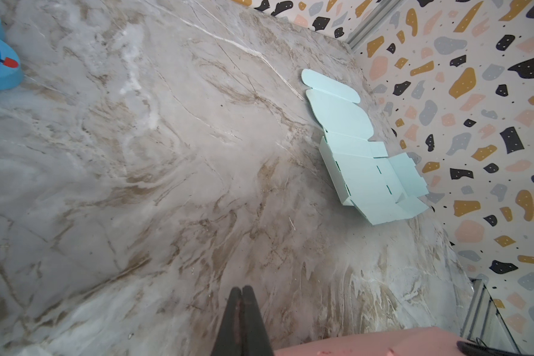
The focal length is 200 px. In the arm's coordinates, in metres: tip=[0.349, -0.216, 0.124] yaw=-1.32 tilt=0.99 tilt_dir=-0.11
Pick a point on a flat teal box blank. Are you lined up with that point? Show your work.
Flat teal box blank: pixel (362, 157)
Going straight down, the gripper lands at: (178, 294)
Offset right in the picture ~ 0.355 m
Offset up in the picture ~ 0.233 m
Picture right, in the arm's axes = (cos(yaw), sin(yaw)) = (cos(-1.32), sin(-1.32)) = (0.248, -0.969)
Picture up, in the arm's axes = (-sin(yaw), cos(yaw)) = (0.969, 0.248)
Move = offset right * picture right + offset up * picture up = 0.355 * (0.248, -0.969) + 0.233 * (0.969, 0.248) = (0.314, -0.286) m
Goal = tip + move = (0.349, -0.216) + (0.314, -0.286) = (0.663, -0.502) m
Distance to move = sqrt(0.314**2 + (-0.286)**2) = 0.425 m
Lined up (within 0.02 m)? 0.425 >= 0.02, so no
